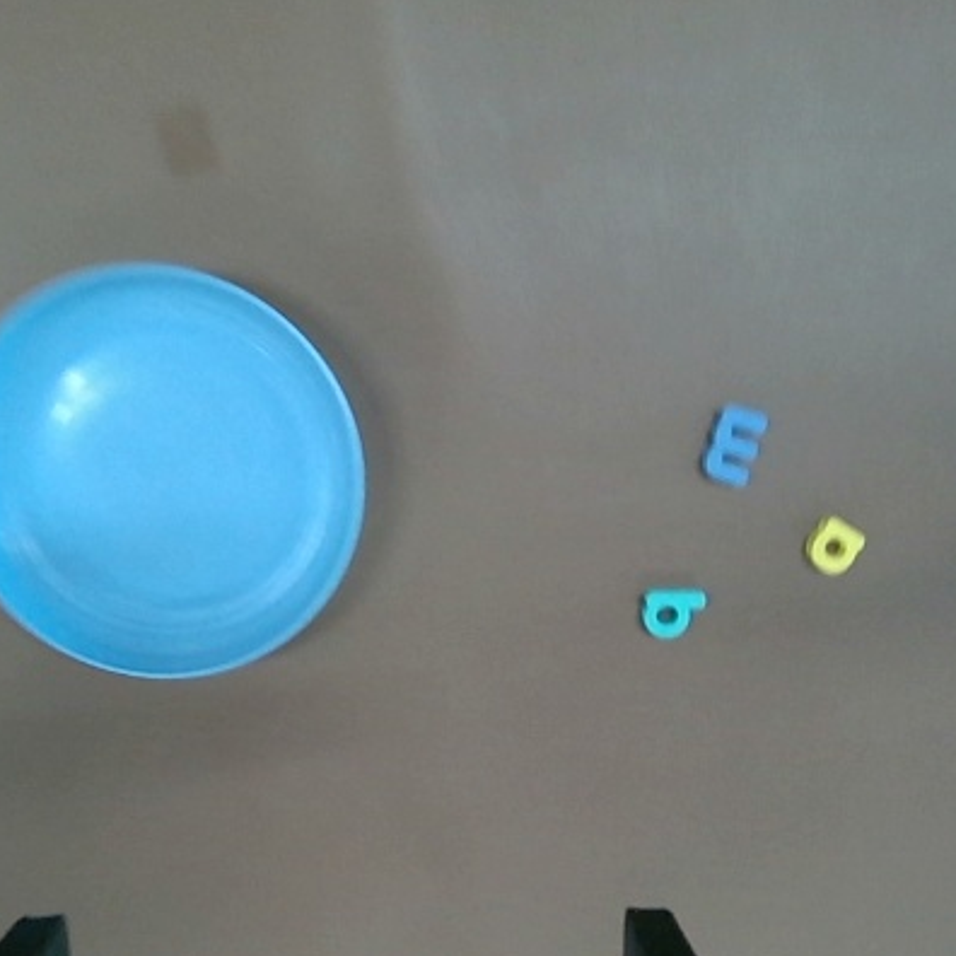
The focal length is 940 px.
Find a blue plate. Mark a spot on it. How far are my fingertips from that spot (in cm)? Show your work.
Where the fingertips would meet: at (352, 929), depth ≈ 16.4 cm
Blue plate: at (153, 467), depth ≈ 46.1 cm
Ahead = object depth - fingertip depth = 46.1 - 16.4 = 29.7 cm
Right of the fingertips ≈ -11.7 cm
Down from the fingertips ≈ -11.6 cm
Total distance = √(ahead² + right² + down²) = √(29.7² + (-11.7)² + (-11.6)²) = 34.0 cm
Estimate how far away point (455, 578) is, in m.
0.486
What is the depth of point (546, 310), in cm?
45.5
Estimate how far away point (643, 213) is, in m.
0.445
